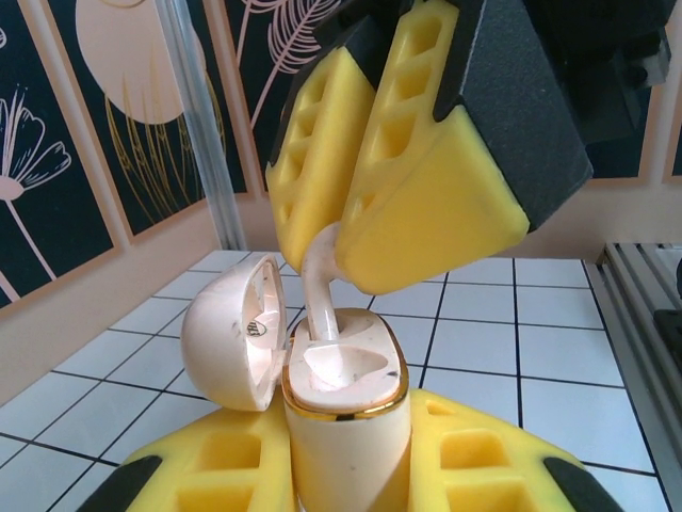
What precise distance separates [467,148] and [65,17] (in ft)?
2.40

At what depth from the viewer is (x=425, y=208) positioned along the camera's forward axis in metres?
0.08

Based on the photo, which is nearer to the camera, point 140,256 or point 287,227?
point 287,227

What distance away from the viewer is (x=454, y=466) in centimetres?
7.0

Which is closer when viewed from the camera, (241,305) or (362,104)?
(241,305)

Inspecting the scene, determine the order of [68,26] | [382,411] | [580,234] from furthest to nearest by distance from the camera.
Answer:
[580,234], [68,26], [382,411]

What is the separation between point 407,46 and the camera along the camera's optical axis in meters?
0.10

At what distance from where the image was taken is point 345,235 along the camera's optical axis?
0.285ft

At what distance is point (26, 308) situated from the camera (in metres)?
0.55

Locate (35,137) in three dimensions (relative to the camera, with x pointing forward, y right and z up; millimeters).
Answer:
(556, -405, 162)

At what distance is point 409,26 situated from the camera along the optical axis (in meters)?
0.10

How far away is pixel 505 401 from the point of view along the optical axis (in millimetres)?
422

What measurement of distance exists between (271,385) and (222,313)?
0.71 inches

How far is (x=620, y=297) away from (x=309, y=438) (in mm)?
637

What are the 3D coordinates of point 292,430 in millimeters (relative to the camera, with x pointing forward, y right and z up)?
(68, -7, -28)

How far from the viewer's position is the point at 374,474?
0.07 m

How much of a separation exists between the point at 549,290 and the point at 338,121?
572mm

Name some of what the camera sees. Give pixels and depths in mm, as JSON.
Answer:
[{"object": "cream charging case", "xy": [347, 427], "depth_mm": 62}]
